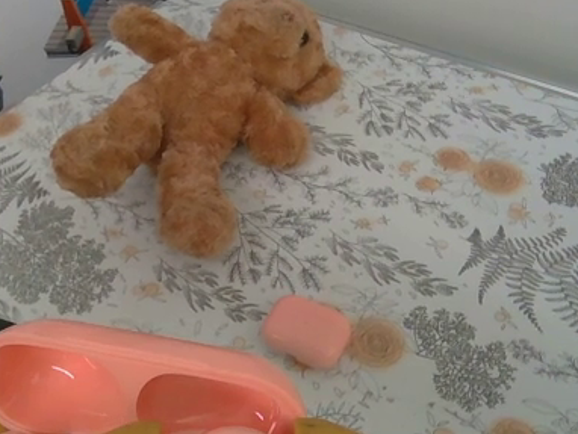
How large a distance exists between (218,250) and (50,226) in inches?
7.15

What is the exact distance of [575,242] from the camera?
18.90 inches

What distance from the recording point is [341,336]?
41.9 centimetres

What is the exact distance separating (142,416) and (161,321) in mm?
369

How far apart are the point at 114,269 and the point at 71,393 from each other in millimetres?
404

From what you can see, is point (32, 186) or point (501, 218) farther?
point (32, 186)

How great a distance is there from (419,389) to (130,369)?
0.34 metres

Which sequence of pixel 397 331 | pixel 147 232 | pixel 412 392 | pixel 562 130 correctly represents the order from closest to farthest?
1. pixel 412 392
2. pixel 397 331
3. pixel 147 232
4. pixel 562 130

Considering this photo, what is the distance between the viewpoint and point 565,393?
0.40 metres

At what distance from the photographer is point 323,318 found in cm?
42.7

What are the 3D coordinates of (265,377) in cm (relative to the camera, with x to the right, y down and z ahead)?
(-0.4, 2.6, 9.4)

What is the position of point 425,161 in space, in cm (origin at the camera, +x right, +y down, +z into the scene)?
(12.0, -4.9, 54.8)

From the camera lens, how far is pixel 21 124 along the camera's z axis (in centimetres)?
63.3

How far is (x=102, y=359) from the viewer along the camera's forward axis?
0.321 feet

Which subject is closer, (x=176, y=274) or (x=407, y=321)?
(x=407, y=321)

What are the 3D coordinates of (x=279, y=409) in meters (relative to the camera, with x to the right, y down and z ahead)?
(-0.002, 0.030, 0.093)

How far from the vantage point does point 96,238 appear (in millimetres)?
517

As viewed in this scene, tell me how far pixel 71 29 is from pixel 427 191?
0.53 metres

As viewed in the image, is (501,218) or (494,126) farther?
(494,126)

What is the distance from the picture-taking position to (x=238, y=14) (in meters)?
0.57

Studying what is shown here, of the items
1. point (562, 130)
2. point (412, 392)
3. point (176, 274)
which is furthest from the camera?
point (562, 130)

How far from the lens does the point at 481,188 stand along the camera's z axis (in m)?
0.52

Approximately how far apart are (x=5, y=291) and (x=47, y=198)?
10.7 cm
